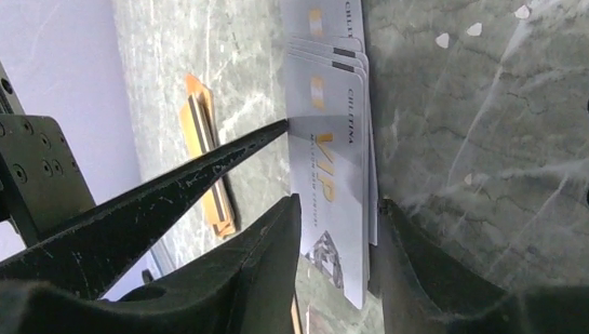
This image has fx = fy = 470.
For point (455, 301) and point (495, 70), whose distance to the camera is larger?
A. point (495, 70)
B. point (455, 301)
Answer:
A.
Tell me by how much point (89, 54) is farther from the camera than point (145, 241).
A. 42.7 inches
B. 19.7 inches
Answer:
B.
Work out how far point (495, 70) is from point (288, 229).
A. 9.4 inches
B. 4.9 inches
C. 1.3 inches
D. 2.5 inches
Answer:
D.
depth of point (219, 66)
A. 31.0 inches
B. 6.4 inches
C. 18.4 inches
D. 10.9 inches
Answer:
D.
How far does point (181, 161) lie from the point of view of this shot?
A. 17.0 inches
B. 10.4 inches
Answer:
A.
